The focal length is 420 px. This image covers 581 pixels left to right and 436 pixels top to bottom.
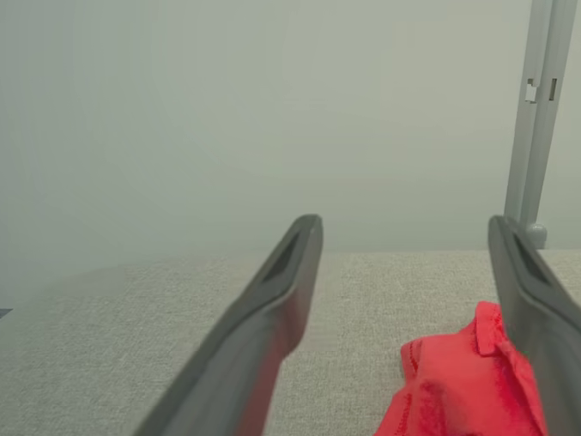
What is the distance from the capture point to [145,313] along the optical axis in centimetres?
37.5

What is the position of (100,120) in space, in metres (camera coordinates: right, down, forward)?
(-0.282, -0.150, 0.715)

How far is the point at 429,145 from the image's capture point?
637mm

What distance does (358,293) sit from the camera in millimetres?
356

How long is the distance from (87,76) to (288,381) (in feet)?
1.94

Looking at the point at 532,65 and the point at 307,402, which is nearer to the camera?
the point at 307,402

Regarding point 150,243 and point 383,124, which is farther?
point 150,243

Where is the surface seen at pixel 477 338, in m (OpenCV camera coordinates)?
(0.111, 0.074, 0.237)

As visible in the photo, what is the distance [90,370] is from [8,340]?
0.10m

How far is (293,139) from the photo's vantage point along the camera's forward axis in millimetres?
673

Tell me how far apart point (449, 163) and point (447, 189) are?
0.04m

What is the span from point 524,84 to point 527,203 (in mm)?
208

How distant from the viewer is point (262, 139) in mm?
682

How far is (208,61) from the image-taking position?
64.5 centimetres

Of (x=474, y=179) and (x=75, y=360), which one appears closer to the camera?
(x=75, y=360)

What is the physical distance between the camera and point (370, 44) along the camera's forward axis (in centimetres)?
59.1

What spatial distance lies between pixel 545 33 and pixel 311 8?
0.34m

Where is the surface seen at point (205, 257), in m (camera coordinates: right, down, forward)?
(-0.083, 0.040, 0.460)

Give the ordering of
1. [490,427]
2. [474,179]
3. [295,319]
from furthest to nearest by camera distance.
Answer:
1. [474,179]
2. [490,427]
3. [295,319]

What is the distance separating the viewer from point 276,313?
0.08 meters

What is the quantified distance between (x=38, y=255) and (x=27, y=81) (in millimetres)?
308

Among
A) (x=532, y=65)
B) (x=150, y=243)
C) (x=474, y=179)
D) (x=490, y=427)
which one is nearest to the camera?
(x=490, y=427)

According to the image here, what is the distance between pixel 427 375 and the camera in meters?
0.20
